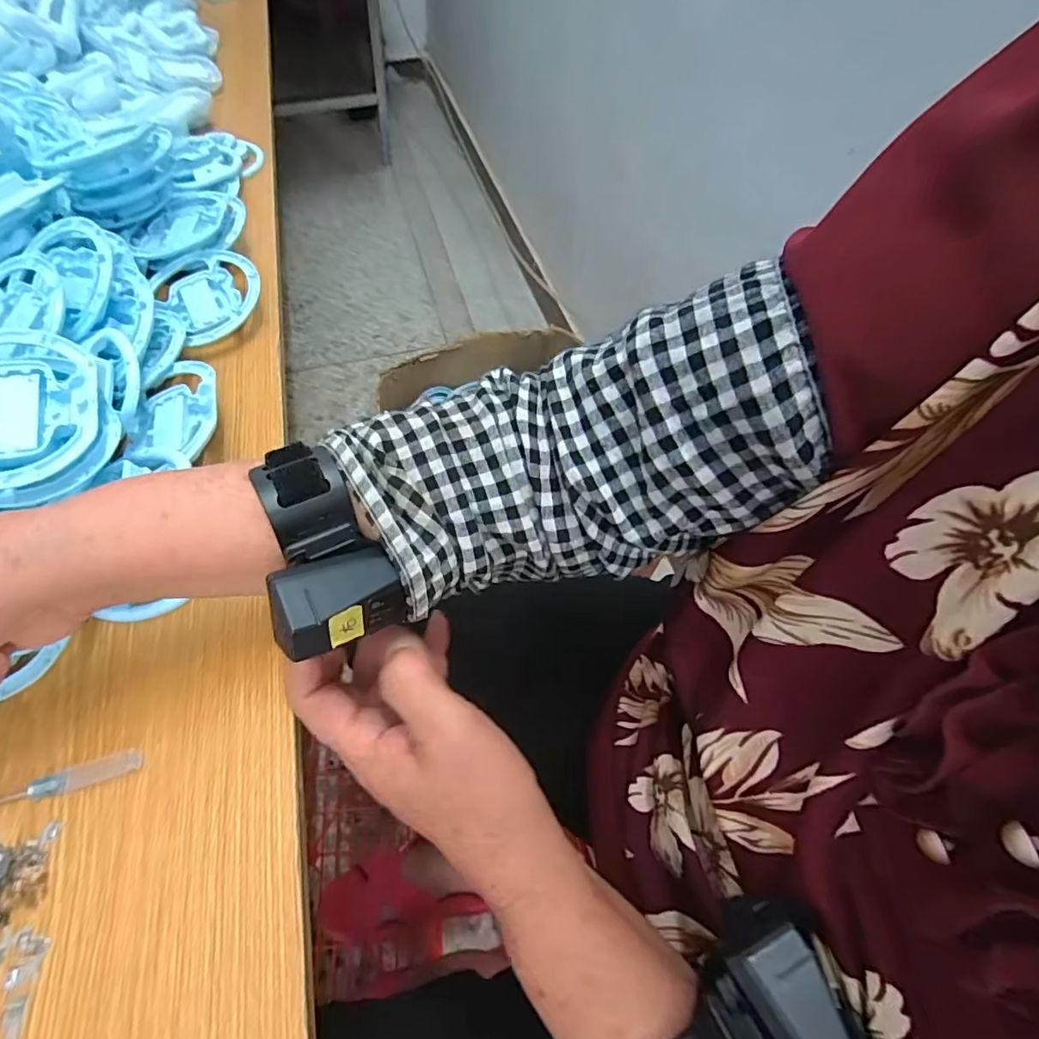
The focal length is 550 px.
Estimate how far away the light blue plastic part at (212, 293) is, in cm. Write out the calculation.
Edge pixels: (168, 309), (251, 261)
True size ≈ 8.2 cm
Size in the image = sqrt((251 - 168)^2 + (309 - 261)^2) = 96 px
Distance = focal length * true size / size in the image = 550 * 8.2 / 96 = 47.0 cm
